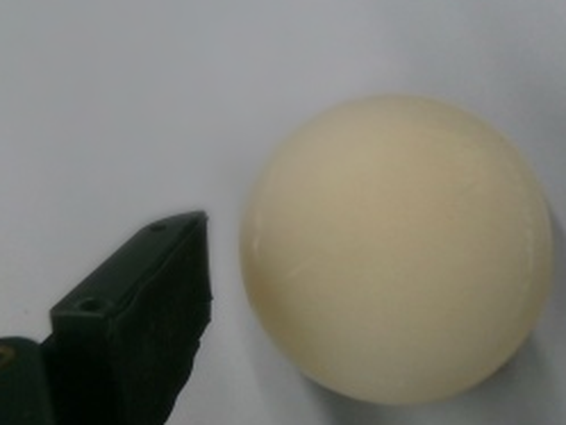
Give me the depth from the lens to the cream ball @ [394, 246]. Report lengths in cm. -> Depth: 9.8 centimetres.
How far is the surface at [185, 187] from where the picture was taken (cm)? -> It's about 14.7 centimetres away.
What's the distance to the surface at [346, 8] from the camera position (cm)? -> About 14.5 centimetres from the camera.
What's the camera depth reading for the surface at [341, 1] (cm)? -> 14.6 centimetres from the camera.
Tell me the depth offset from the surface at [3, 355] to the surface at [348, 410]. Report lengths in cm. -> by 5.9 centimetres
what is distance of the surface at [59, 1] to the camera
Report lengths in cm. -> 16.8 centimetres from the camera.
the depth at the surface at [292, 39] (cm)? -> Roughly 14.7 centimetres.
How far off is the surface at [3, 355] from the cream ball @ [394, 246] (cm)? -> The distance is about 6.6 centimetres.
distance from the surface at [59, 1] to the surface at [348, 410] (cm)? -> 15.4 centimetres
